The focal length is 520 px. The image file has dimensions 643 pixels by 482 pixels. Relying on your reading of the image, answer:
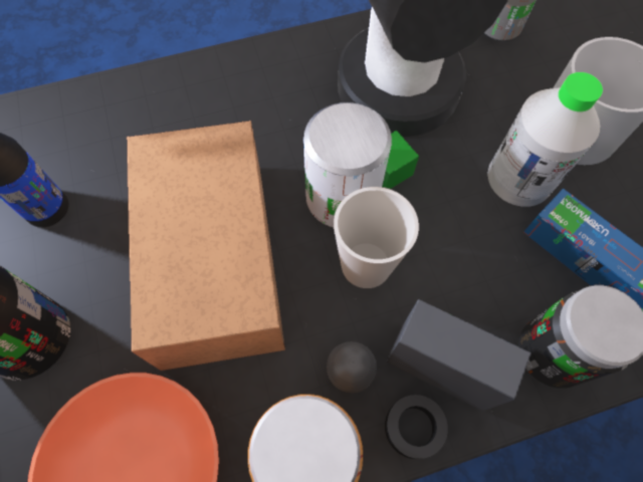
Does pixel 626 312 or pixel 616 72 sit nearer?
pixel 626 312

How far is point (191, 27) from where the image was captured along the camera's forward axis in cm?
148.4

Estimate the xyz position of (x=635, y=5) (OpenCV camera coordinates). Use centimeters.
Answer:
(39.3, -29.5, 65.2)

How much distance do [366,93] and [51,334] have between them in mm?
377

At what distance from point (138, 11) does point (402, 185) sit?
4.246ft

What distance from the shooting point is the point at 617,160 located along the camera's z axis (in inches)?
22.02

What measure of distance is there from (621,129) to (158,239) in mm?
440

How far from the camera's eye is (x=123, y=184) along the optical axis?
542 mm

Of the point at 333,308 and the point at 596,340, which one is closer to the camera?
the point at 596,340

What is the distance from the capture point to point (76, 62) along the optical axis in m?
1.43

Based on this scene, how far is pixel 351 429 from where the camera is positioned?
0.35 m

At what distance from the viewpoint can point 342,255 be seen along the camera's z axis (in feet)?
1.46

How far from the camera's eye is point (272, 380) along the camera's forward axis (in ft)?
1.52

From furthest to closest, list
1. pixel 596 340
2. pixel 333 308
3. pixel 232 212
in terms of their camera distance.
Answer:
pixel 333 308 → pixel 232 212 → pixel 596 340

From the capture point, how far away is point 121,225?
1.715 ft

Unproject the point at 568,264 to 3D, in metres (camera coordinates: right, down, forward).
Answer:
(0.239, 0.023, 0.504)

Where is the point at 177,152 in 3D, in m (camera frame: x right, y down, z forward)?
(-0.128, -0.079, 0.462)

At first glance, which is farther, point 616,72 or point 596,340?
point 616,72

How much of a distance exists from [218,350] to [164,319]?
0.189 feet

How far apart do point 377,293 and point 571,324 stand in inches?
6.82

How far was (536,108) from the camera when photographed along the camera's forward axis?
45.0 cm

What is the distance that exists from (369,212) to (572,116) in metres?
0.18

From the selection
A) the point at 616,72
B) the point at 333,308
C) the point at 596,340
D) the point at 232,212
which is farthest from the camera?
the point at 616,72
